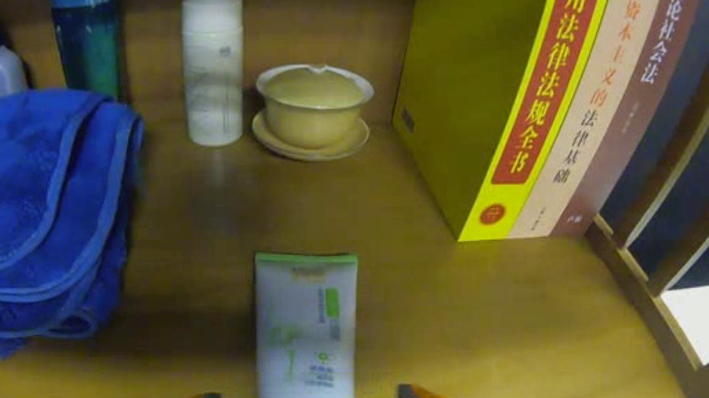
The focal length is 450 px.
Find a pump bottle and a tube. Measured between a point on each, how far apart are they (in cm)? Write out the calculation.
Pump bottle: pixel (211, 48), depth ≈ 29.2 cm
Tube: pixel (305, 368), depth ≈ 17.7 cm
Offset in the image plane ≈ 22.2 cm
Depth offset = 29.2 - 17.7 = 11.5 cm
Total distance = √(offset in the image plane² + depth offset²) = √(22.2² + 11.5²) = 25.0 cm
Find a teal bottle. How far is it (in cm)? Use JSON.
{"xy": [87, 19], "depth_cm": 25.9}
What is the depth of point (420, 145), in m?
0.341
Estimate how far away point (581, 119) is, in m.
0.221
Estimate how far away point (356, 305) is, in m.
0.240
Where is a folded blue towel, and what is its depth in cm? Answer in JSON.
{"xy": [2, 212], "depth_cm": 18.3}
